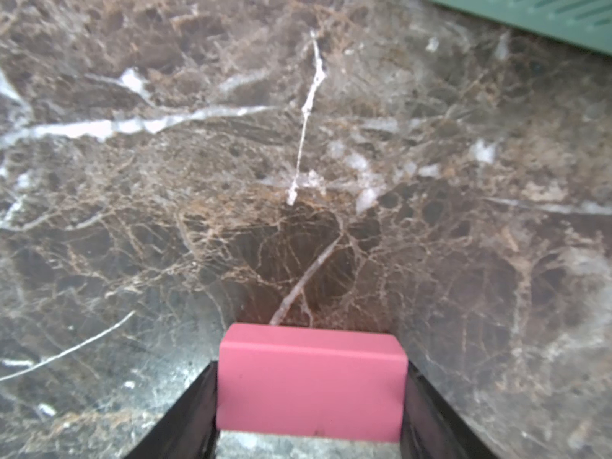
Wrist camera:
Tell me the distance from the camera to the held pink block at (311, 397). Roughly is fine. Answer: 82 mm.
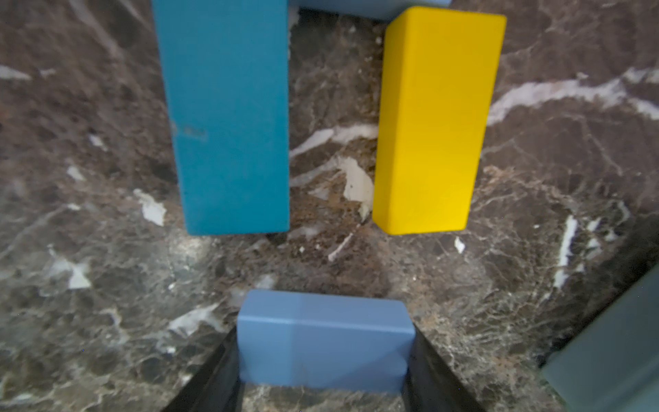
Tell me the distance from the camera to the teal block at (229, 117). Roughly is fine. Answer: 60 mm.
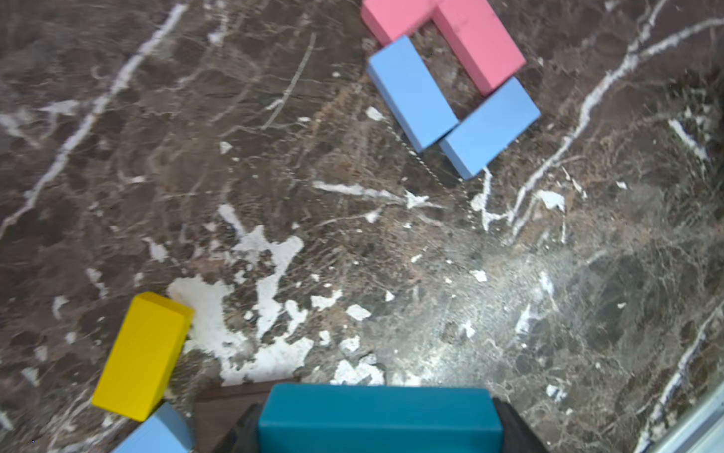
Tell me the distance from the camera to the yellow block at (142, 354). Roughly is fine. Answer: 194 mm.
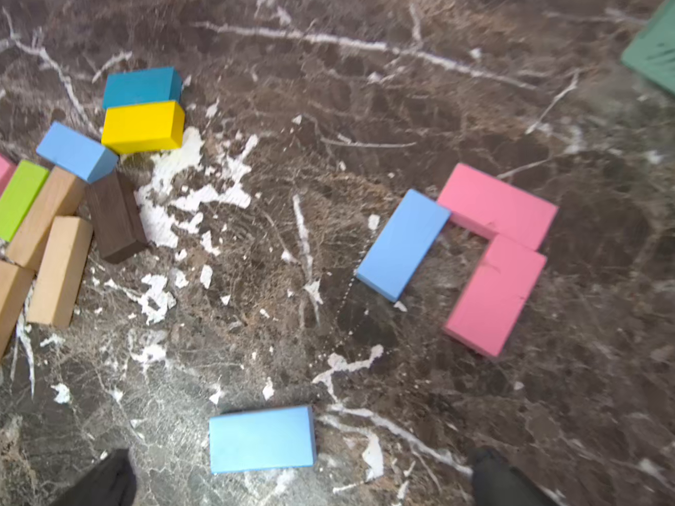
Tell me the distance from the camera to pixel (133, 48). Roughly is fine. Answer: 298 mm.
